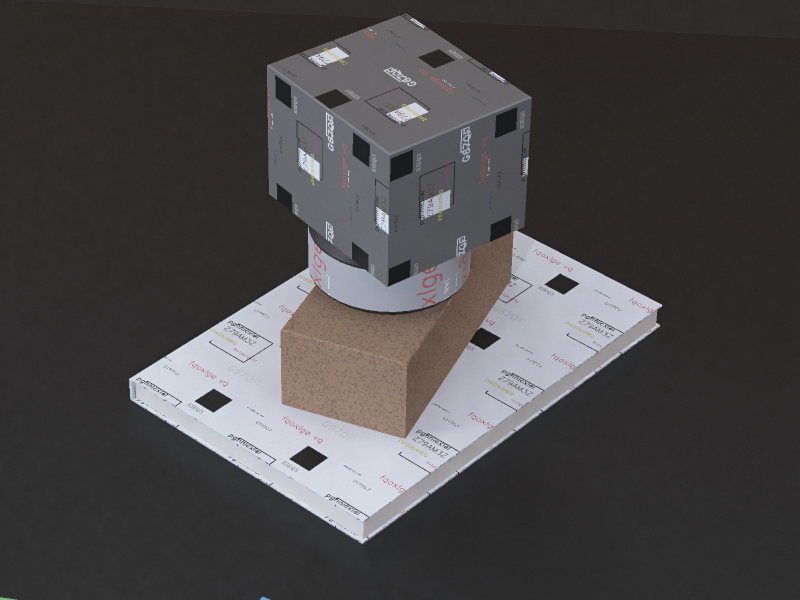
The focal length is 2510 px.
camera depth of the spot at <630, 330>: 1.37 m
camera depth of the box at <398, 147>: 1.21 m
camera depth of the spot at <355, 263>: 1.27 m
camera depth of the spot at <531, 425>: 1.32 m
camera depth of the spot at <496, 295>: 1.38 m
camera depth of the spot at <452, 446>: 1.29 m
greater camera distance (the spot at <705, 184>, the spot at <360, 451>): the spot at <705, 184>
